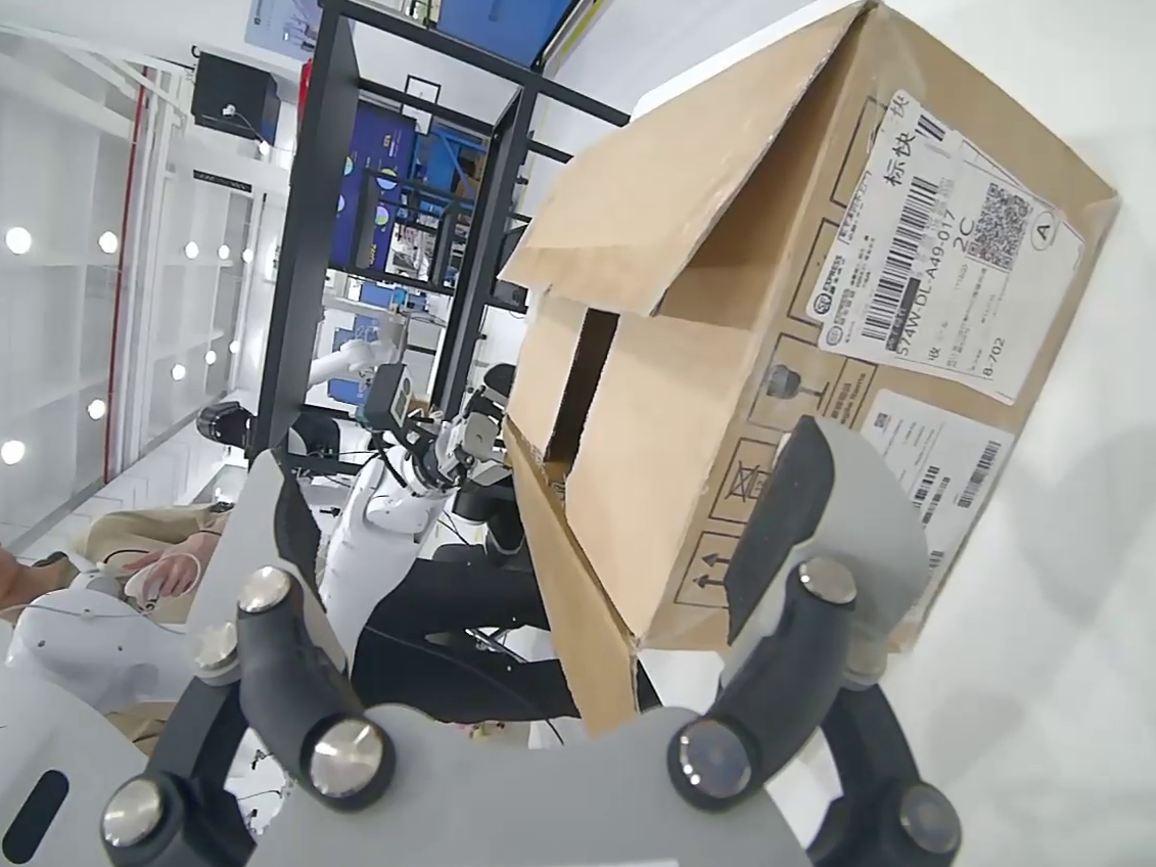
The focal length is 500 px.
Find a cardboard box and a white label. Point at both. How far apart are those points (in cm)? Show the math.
Cardboard box: at (794, 240), depth ≈ 15.6 cm
White label: at (949, 270), depth ≈ 17.4 cm
Difference in the image plane ≈ 6.9 cm
Depth difference = 17.4 − 15.6 = 1.8 cm
Straight-line distance = √(difference in the image plane² + depth difference²) = √(6.9² + 1.8²) = 7.1 cm
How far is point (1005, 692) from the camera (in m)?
0.20
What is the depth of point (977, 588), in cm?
21.9
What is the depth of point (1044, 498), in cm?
20.0
